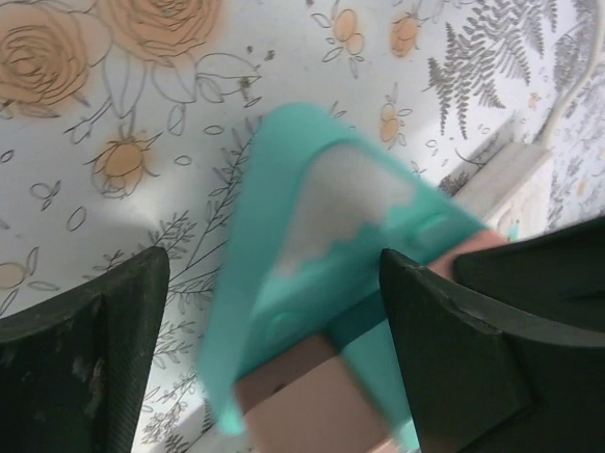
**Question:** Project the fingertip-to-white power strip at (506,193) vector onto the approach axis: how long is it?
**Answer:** 8.7 cm

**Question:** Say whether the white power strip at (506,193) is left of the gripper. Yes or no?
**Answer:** no

